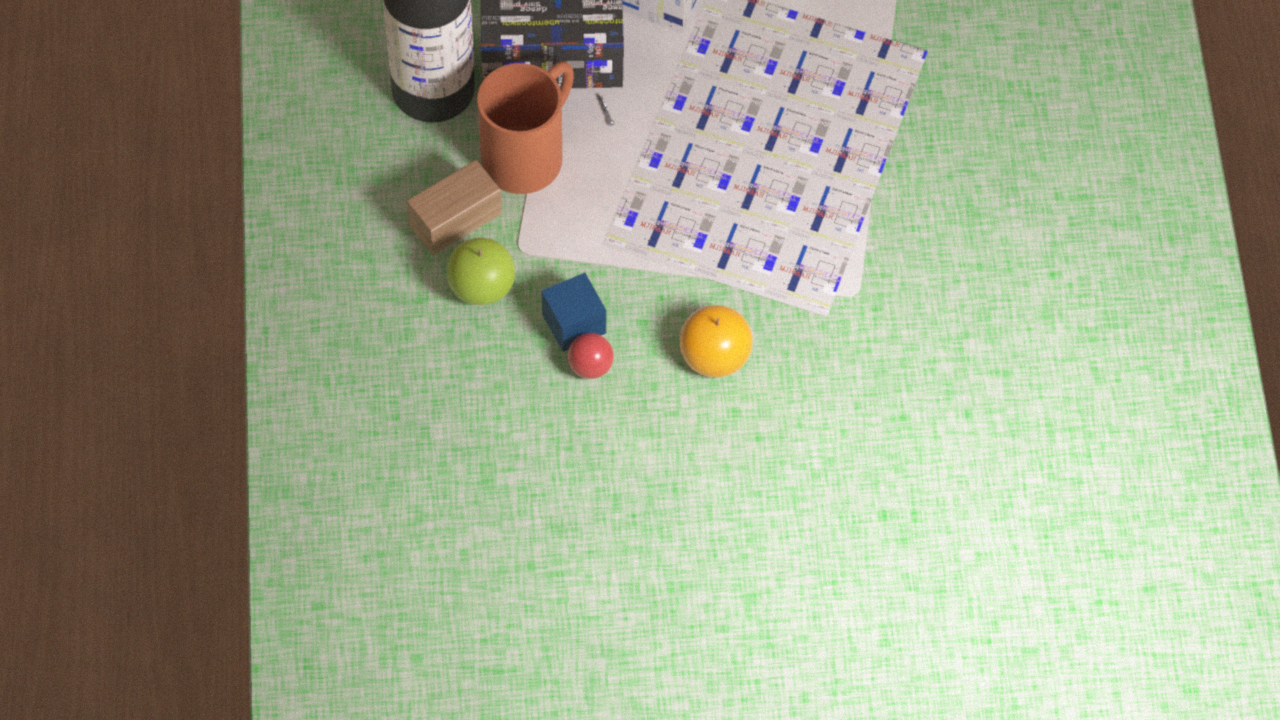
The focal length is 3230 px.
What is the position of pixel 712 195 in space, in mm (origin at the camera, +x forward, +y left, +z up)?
(2891, -65, 147)

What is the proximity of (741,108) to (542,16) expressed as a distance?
7.90 inches

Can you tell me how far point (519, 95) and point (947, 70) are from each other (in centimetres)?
39.9

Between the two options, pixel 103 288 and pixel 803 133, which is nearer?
pixel 803 133

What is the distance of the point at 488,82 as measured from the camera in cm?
283.0

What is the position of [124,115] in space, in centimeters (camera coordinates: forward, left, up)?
(373.3, 59.6, 28.2)

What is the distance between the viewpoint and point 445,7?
2771 millimetres

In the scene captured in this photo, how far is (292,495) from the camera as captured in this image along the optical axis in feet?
9.007

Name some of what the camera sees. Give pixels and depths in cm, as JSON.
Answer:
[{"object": "block", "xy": [454, 207], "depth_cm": 283.3}]

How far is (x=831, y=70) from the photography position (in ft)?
9.697

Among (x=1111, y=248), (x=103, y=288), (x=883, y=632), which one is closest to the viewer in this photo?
(x=883, y=632)

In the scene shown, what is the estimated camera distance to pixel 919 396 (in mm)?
2800

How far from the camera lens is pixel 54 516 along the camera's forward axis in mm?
3490

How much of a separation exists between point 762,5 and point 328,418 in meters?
0.576

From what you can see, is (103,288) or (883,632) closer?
(883,632)

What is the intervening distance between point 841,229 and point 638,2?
0.290m

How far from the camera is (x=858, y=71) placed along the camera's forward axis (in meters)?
2.956

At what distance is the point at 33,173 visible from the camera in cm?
369.4
